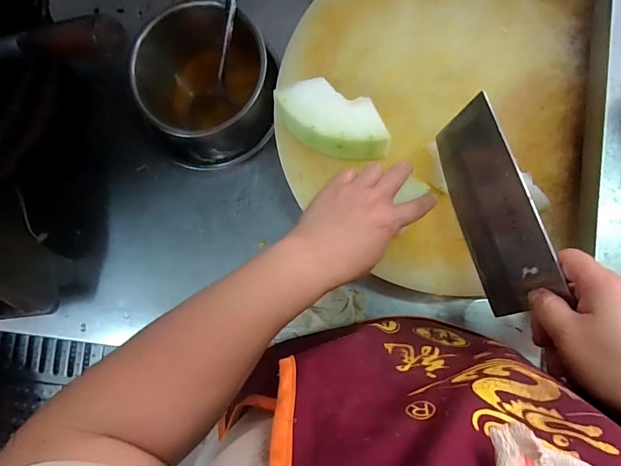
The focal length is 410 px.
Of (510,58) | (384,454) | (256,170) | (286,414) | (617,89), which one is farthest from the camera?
(256,170)

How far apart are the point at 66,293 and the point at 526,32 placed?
632 millimetres

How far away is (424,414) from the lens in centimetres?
20.3

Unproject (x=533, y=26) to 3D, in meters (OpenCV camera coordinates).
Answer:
(0.229, -0.212, 0.414)

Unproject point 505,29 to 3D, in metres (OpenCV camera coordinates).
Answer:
(0.202, -0.211, 0.420)

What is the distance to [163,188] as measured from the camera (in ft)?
1.85

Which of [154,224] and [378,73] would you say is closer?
[378,73]

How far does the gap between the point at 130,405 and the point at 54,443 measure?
0.137ft

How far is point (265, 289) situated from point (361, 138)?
18.6 centimetres

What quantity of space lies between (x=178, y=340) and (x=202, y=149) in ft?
1.14

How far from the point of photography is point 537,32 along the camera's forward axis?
413 mm

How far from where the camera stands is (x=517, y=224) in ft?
1.02

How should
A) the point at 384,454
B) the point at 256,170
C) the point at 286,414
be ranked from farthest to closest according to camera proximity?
the point at 256,170 > the point at 286,414 > the point at 384,454

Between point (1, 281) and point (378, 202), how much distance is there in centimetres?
46.5

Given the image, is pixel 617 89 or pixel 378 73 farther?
pixel 378 73

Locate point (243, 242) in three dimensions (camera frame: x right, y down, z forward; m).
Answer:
(-0.087, 0.013, 0.539)

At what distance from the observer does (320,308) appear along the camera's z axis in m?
0.48

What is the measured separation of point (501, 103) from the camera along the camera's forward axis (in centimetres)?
42.0

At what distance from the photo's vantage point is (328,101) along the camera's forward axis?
41.2cm

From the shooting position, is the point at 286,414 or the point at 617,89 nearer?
the point at 286,414

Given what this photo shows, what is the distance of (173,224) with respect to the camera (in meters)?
0.56

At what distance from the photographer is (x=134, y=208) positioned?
57.2 cm

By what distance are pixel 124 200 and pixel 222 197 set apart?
14.1cm
